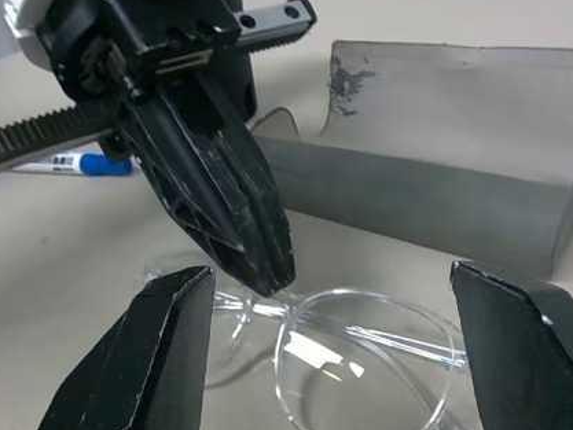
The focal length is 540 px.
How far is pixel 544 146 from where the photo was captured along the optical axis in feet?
0.81

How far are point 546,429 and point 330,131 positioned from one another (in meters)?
0.25

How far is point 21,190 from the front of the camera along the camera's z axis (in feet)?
1.03

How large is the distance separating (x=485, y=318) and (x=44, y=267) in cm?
21.0

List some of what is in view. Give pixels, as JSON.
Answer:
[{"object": "clear plastic glasses", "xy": [352, 370]}, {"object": "open grey rectangular case", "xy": [455, 158]}]

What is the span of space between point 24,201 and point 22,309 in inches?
4.02

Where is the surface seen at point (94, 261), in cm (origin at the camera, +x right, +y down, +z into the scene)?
(-8.6, 2.1, 24.0)

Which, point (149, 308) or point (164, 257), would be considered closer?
point (149, 308)

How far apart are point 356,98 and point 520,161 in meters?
0.09

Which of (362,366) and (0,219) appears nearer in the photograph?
(362,366)

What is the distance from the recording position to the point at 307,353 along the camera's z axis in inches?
7.08

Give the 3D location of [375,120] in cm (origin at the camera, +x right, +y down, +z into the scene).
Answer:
(4.7, -5.0, 29.0)

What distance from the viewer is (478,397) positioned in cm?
9.1

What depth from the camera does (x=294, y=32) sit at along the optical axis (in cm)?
19.9

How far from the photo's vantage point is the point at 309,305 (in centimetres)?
19.7

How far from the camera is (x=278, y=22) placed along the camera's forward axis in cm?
19.0

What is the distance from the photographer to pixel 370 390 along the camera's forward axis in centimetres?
16.5

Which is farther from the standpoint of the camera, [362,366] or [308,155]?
[308,155]
